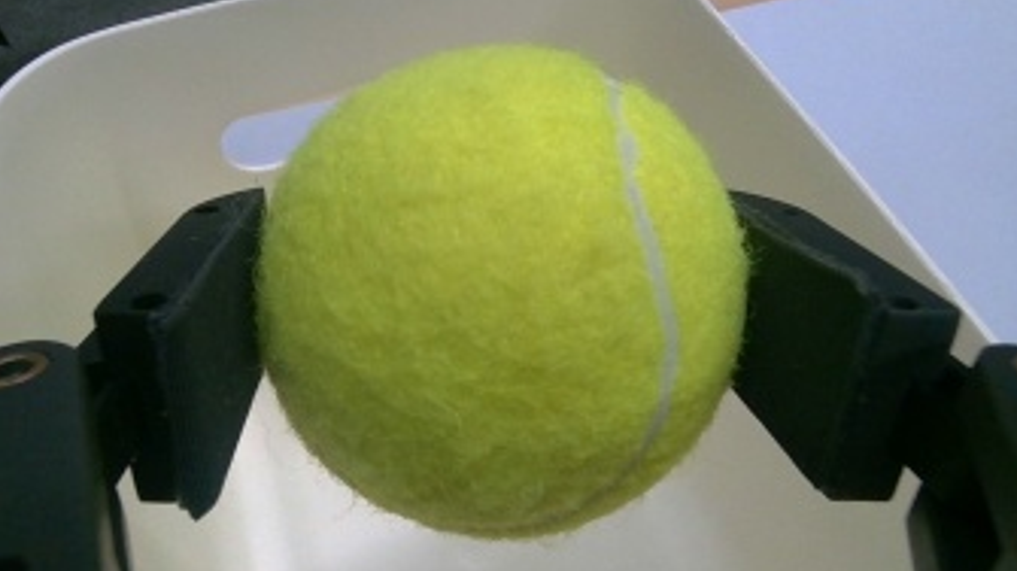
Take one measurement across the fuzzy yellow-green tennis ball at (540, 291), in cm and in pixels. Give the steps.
Actual size: about 6.7 cm
Endpoints: (259, 291), (745, 291)
Size in pixels = 745 - 259 = 486 px
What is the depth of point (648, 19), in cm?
18.0
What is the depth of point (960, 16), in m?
0.387
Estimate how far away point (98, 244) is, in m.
0.186
